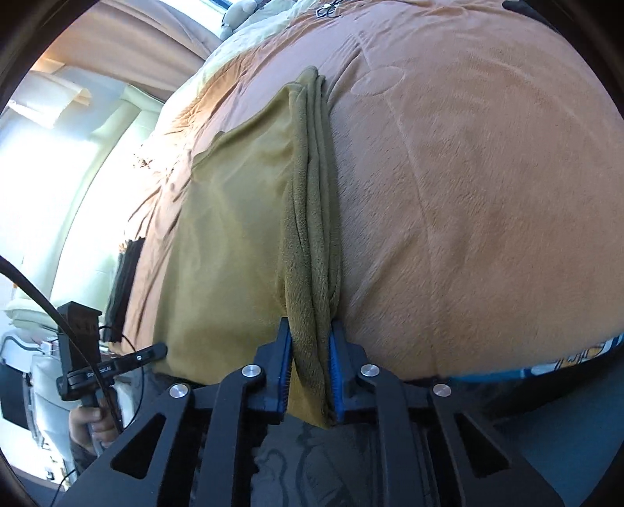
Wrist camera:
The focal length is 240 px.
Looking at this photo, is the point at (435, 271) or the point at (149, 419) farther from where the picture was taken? the point at (435, 271)
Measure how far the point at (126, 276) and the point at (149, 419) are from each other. 31.2 inches
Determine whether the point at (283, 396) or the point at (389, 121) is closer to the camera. the point at (283, 396)
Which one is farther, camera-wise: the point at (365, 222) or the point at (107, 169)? the point at (107, 169)
